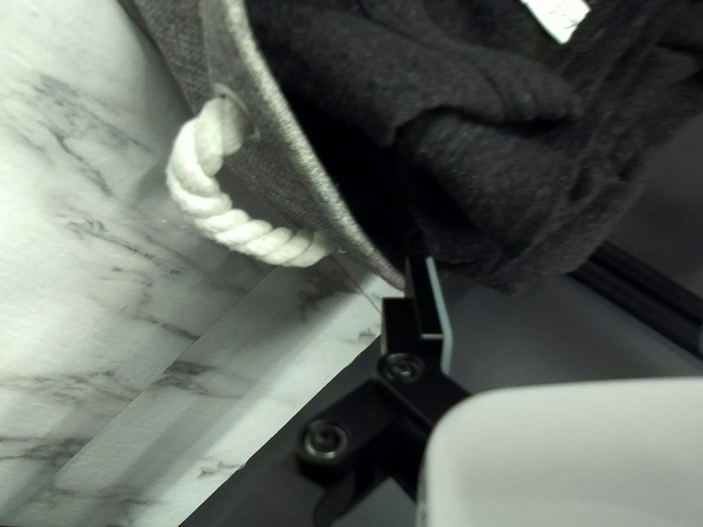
whats closer to the camera the spot at (206, 506) or the spot at (689, 26)
The spot at (689, 26)
Depth of the spot at (175, 391) from the viewer? Spell it out.
Thirty-six centimetres
What is the depth value of the spot at (52, 385)? Spell it out.
Thirty centimetres
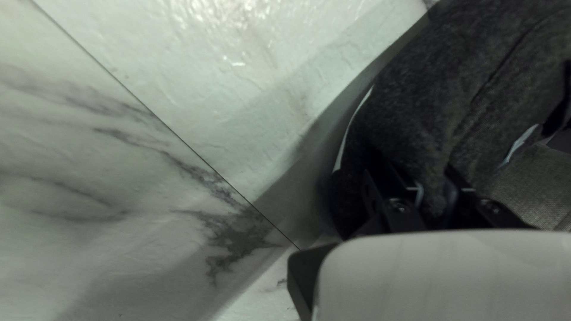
whats closer to the camera the spot at (317, 90) or the spot at (177, 306)
The spot at (317, 90)
Depth of the sweatshirt at (417, 107) from the viewer? Spell it out.
Fifteen centimetres
What is the depth value of the spot at (404, 35)? Spell it out.
Eighteen centimetres
